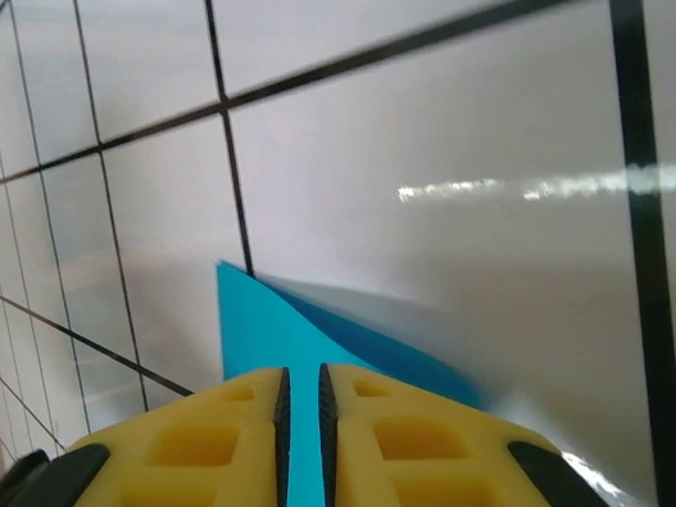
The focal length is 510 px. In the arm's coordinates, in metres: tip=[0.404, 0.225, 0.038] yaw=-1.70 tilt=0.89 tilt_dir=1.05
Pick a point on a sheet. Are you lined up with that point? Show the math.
Sheet: at (270, 327)
Spot straight below the gripper: (397, 348)
Gap right in the picture: about -0.044 m
Gap up in the picture: about -0.008 m, after correcting for the viewing angle (in raw pixels, the point is above the landing spot)
Picture right, in the arm's axes = (cos(yaw), sin(yaw)) = (cos(-1.70), sin(-1.70)) = (-0.129, -0.992)
Picture up, in the arm's axes = (-sin(yaw), cos(yaw)) = (0.992, -0.129)
Move = gap right * picture right + gap up * picture up = -0.044 * (-0.129, -0.992) + (-0.008) * (0.992, -0.129) = (-0.002, 0.045) m
Target = tip + move = (0.404, 0.225) + (-0.002, 0.045) = (0.402, 0.270) m
Length of the move = sqrt((-0.002)^2 + 0.045^2) = 0.045 m
Lined up (within 0.02 m)? 0.045 >= 0.02, so no
